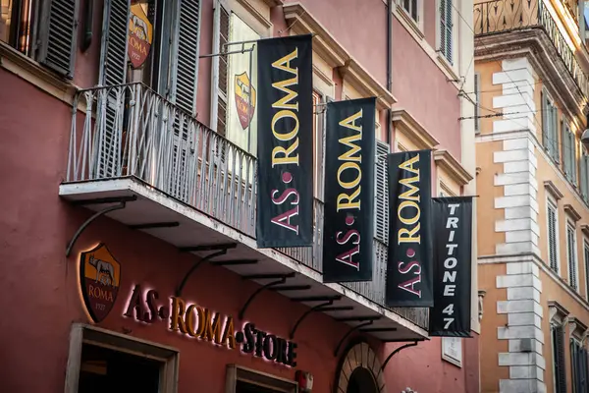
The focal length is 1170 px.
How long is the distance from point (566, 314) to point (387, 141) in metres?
12.3

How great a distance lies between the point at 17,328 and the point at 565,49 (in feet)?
83.6

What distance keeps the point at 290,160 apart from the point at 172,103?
1556mm

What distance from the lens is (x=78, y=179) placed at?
11289mm

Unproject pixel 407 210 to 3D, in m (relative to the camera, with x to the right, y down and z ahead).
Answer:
(1.64, 0.21, 16.95)

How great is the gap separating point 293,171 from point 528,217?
16.2 metres

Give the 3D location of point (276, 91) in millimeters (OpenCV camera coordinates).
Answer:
(-199, -1145, 12859)

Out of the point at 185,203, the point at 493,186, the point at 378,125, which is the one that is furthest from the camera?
the point at 493,186

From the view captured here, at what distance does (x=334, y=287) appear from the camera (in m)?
15.2

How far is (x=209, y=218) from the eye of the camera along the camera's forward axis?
12.2m

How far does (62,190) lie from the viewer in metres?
11.1

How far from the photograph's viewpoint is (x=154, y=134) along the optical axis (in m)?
11.7

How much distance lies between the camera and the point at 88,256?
1137cm

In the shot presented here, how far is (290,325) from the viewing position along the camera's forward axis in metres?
15.7

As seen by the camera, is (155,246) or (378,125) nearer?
(155,246)

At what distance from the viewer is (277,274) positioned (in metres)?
14.3

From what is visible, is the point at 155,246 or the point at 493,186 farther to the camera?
the point at 493,186

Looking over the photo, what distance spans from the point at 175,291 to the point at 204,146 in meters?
1.63

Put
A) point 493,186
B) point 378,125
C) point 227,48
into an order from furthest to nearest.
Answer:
point 493,186
point 378,125
point 227,48

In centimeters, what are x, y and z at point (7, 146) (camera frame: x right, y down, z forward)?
(-257, -44, 1051)

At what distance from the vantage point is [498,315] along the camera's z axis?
91.1 feet

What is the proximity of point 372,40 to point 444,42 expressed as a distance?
13.8 ft

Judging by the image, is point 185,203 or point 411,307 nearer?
point 185,203
